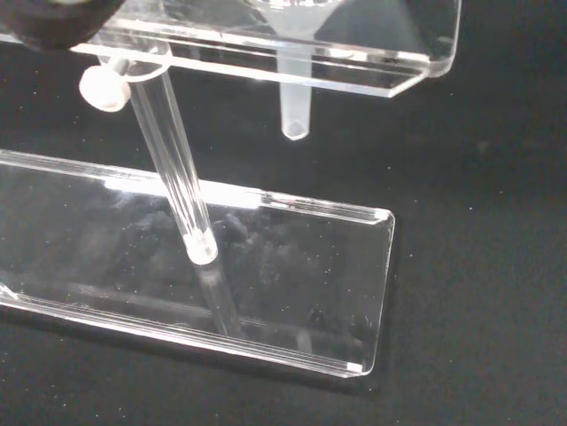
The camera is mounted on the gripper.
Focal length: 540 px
Query: What's the camera's distance to the point at (473, 324)?
[a] 151 mm
[b] 271 mm
[c] 488 mm
Result: b
Query: Which one's nearer, the point at (82, 106) or the point at (109, 280)?
[a] the point at (109, 280)
[b] the point at (82, 106)
Result: a
Query: What depth does the camera see the point at (39, 343) at?
[a] 436 mm
[b] 276 mm
Result: b
Query: How far away does the point at (492, 189) sit from the point where this was shot?
[a] 47 mm
[b] 169 mm
[c] 319 mm
[d] 90 mm
Result: c
Query: Determine the distance from the point at (487, 275) to the point at (473, 324).
[a] 30 mm
[b] 84 mm
[c] 50 mm
Result: a
Query: What's the camera depth reading for the point at (423, 316)?
[a] 150 mm
[b] 275 mm
Result: b
Query: Tell me how far into the scene the point at (487, 275) sits, measured from the camera.
[a] 151 mm
[b] 286 mm
Result: b
